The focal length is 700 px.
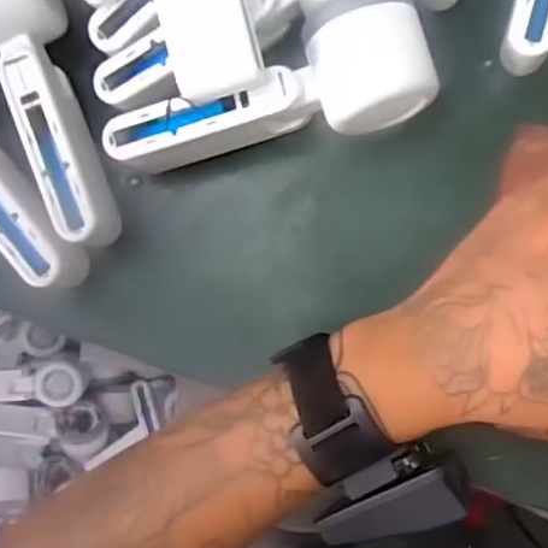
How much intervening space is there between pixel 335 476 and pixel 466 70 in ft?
0.730

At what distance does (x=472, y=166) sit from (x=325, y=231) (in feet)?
0.282

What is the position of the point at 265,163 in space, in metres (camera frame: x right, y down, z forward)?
(-0.003, -0.060, 0.388)

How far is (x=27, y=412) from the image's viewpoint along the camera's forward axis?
0.826m

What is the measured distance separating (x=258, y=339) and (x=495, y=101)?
180mm

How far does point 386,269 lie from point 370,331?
0.083 meters

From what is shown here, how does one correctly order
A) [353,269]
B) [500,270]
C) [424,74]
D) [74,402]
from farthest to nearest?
[74,402]
[353,269]
[424,74]
[500,270]

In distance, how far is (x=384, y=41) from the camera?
1.130 ft

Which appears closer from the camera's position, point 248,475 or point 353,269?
point 248,475

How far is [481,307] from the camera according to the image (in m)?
0.271

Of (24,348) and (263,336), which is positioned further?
(24,348)

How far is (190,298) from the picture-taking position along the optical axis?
395 mm

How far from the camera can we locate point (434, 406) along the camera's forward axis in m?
0.279

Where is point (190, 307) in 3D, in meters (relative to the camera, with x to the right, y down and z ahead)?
(-0.045, 0.019, 0.395)

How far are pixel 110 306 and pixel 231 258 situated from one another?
7.2cm

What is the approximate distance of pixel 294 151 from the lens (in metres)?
0.385

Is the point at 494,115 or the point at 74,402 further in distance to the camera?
the point at 74,402

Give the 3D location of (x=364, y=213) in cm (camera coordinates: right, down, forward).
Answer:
(5.0, -3.2, 37.8)

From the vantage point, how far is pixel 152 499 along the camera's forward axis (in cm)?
30.4

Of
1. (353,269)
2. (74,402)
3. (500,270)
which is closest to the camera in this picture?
(500,270)

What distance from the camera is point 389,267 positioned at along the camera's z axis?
379mm

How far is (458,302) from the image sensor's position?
0.279 m

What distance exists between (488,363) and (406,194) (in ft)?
0.436
